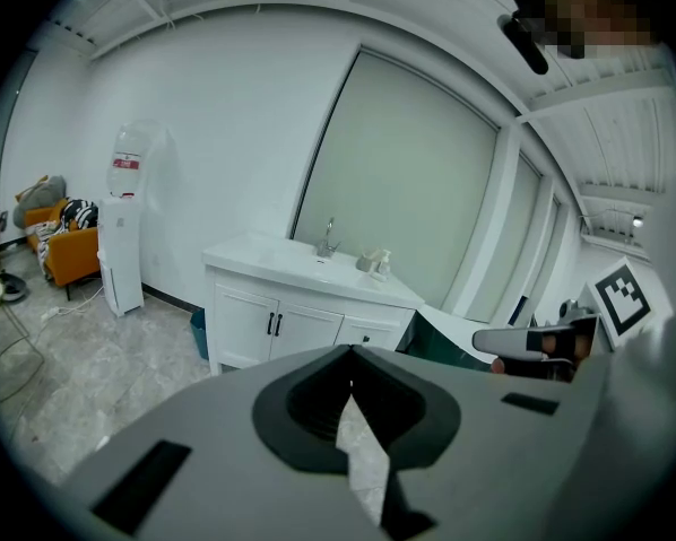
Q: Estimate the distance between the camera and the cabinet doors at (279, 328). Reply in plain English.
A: The distance between the lens and the cabinet doors at (279, 328) is 0.750 m.
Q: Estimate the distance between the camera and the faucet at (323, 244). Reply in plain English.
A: The distance between the lens and the faucet at (323, 244) is 1.064 m.
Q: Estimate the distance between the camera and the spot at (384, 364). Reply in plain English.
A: The distance between the lens and the spot at (384, 364) is 0.082 m.
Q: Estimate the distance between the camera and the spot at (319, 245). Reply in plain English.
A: The distance between the lens and the spot at (319, 245) is 1.084 m.
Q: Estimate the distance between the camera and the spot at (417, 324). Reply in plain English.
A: The distance between the lens and the spot at (417, 324) is 1.006 m.
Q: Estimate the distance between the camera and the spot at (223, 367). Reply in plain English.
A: The distance between the lens and the spot at (223, 367) is 0.898 m.
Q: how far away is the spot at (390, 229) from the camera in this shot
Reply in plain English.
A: The spot at (390, 229) appears at a camera distance of 1.281 m.
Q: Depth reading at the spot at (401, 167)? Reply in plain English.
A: From where the picture was taken, the spot at (401, 167) is about 1.133 m away.
